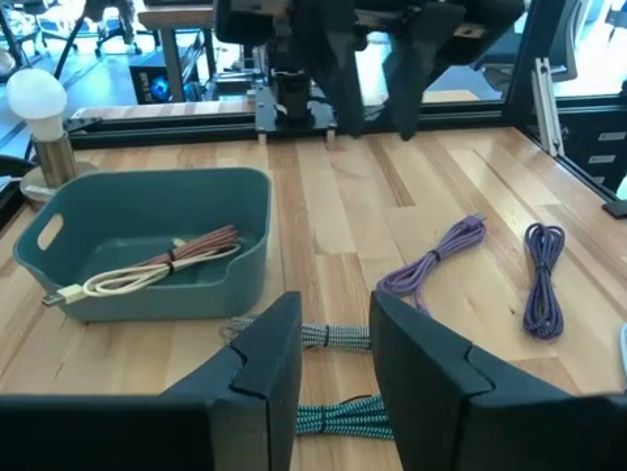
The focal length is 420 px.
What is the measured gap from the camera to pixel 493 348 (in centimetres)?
34.9

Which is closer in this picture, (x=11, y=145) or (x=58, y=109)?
(x=58, y=109)

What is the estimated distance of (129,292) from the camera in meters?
0.329

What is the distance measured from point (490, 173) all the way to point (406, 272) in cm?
26.2

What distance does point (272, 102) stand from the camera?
2.370 ft

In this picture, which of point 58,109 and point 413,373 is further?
point 58,109

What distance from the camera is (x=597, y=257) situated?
0.442 meters

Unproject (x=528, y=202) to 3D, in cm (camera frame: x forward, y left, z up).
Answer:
(52.7, -26.3, 4.1)

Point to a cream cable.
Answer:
(146, 272)

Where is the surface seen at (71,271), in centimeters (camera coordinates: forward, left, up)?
(40.2, 23.6, -3.5)

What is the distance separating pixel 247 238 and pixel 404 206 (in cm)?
19.8

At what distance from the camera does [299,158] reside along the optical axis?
627 mm

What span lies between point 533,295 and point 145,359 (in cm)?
34.1

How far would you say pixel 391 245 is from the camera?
1.509ft

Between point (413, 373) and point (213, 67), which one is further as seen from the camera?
point (213, 67)

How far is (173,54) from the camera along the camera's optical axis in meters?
1.817

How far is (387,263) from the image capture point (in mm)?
436

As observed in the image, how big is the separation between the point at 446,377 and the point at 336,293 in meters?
0.338
